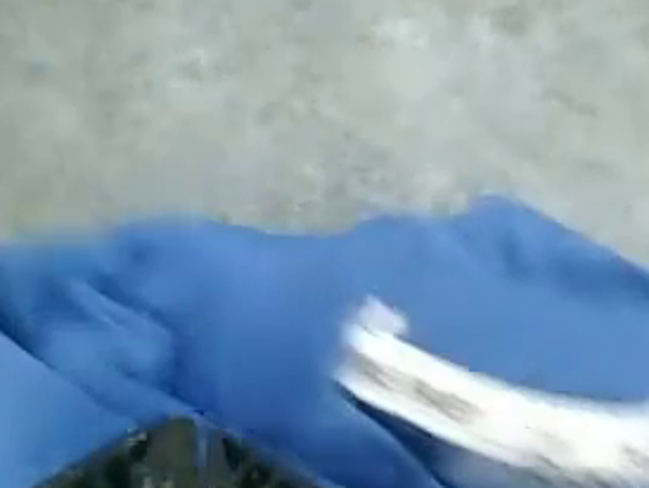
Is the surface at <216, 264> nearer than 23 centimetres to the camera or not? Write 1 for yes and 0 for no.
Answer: 1
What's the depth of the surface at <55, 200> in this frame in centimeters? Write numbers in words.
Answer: fifteen centimetres
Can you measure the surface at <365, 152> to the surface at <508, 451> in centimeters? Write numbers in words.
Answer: five centimetres
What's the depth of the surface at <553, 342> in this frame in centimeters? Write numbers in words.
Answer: sixteen centimetres
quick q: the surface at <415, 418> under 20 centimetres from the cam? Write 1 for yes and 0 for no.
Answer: 1
